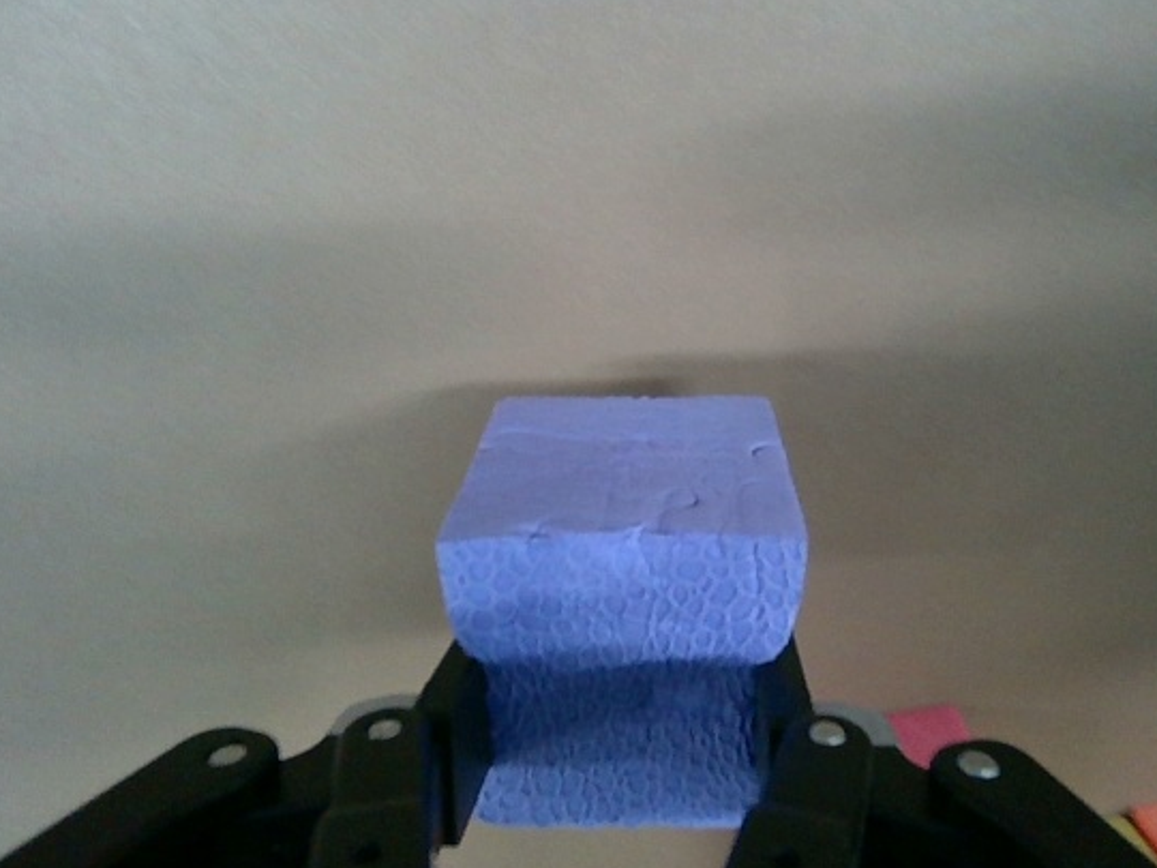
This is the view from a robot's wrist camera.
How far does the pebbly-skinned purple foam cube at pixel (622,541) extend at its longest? That's around 8.1 cm.
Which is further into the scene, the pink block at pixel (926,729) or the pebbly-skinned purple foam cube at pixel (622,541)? The pink block is more distant.
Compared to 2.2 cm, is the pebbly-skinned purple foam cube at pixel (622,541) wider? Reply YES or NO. YES.
